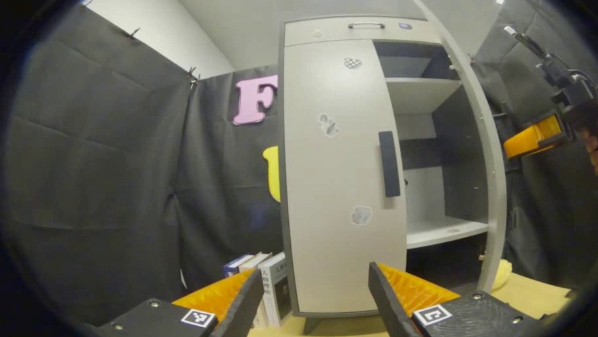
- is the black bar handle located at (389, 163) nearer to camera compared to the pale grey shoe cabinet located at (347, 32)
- yes
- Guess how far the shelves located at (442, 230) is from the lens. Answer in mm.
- about 506 millimeters
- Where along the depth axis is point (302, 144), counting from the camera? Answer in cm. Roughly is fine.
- about 49 centimeters
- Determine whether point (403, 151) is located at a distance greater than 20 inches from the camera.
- yes
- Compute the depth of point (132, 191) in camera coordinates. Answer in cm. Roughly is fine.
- about 78 centimeters
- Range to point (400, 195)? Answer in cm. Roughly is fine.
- about 43 centimeters
